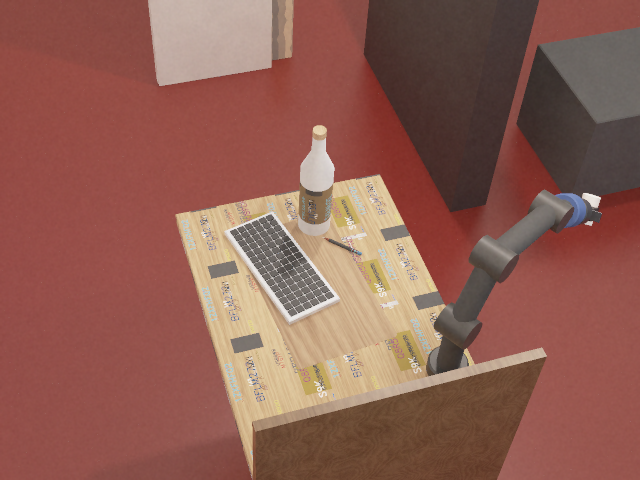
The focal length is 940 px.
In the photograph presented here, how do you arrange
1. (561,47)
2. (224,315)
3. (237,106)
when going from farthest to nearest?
1. (237,106)
2. (561,47)
3. (224,315)

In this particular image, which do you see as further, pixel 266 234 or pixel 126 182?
pixel 126 182

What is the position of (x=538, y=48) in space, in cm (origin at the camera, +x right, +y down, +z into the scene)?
(76.4, -66.9, 328.3)

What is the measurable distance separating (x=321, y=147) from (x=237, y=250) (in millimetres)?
324

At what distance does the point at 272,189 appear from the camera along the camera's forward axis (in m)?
3.284

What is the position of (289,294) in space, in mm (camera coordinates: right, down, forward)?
(-67, 120, 2076)

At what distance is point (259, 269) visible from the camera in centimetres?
211.9

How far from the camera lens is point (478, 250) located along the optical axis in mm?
1778

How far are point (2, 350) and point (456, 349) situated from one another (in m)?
1.529

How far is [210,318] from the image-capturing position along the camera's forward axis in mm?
2045

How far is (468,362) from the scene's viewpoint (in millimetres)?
1963

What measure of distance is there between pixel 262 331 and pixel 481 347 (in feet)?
3.496

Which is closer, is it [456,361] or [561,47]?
[456,361]

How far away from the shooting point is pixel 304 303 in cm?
206.2

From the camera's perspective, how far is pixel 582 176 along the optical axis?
321.3 cm

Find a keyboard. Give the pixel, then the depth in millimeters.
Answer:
(281, 267), 2125 millimeters

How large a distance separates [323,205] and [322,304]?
0.233 m

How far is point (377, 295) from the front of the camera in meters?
2.107
